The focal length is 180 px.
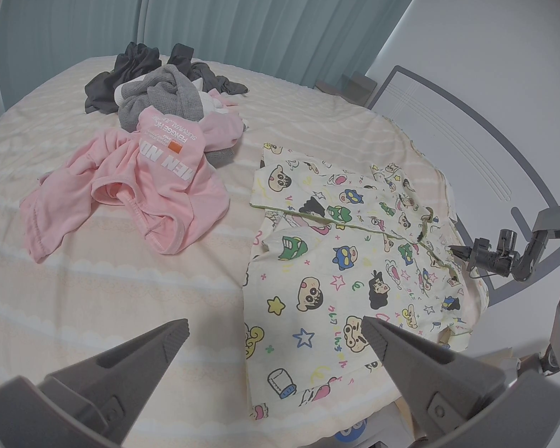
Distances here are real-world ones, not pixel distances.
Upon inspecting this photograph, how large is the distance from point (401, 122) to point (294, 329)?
1320mm

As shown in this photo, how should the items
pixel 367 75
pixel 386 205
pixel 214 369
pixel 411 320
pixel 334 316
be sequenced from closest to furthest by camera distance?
pixel 214 369
pixel 334 316
pixel 411 320
pixel 386 205
pixel 367 75

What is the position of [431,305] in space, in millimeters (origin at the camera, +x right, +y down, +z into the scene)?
(313, 164, 293)

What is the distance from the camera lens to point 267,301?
0.198 meters

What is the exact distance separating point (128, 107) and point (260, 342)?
0.393 meters

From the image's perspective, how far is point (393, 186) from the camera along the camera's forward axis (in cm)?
51.3

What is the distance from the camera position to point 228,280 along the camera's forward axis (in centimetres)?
20.1

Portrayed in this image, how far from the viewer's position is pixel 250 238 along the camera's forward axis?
24.5 centimetres

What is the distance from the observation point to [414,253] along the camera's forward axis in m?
0.367

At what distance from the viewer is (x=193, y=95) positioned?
0.247 meters

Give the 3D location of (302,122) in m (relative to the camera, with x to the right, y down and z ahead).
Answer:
(0.072, -0.329, 0.551)

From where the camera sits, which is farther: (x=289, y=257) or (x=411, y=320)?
(x=411, y=320)

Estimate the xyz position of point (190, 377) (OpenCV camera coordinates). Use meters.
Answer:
(-0.083, 0.143, 0.128)

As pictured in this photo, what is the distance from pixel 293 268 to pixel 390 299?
0.182m

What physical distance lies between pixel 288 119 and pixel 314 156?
191 mm

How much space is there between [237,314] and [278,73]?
1593mm

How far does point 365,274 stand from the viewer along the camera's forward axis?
272 mm

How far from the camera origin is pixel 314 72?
4.074 feet

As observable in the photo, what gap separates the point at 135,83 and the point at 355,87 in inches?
60.79

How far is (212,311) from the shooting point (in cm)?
17.4

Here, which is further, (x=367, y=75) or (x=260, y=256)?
(x=367, y=75)

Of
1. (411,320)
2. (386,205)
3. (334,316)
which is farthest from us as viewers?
(386,205)

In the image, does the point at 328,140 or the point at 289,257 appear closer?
the point at 289,257
